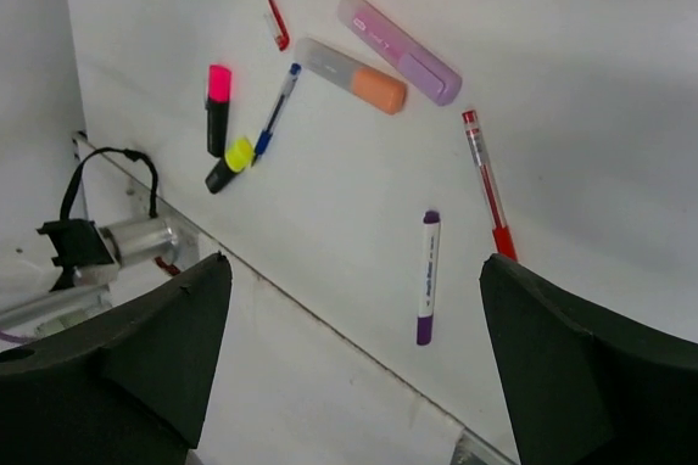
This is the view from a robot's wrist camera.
Query: If the gripper and the purple pen at (433, 218) were listed in the camera's left-to-right order, would the purple pen at (433, 218) come last?
Result: yes
Query: If I put my fingers on the left side of the red pen at (503, 237), from the camera's view, are they between the red pen at (503, 237) and the blue pen at (289, 84)?
Result: yes
Query: If the red pen at (503, 237) should be pushed toward the blue pen at (289, 84), do the fingers go on its right or left side in the camera image?
Result: right
